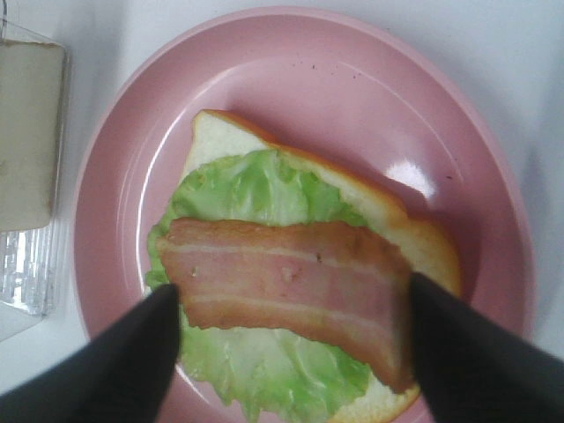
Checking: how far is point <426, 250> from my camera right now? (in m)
~0.154 metres
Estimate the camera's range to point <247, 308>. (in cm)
~13.2 centimetres
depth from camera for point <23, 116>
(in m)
~0.235 metres
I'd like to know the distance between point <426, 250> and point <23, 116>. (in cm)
~21.3 centimetres
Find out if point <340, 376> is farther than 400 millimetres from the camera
no
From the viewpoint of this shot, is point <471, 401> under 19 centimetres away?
yes
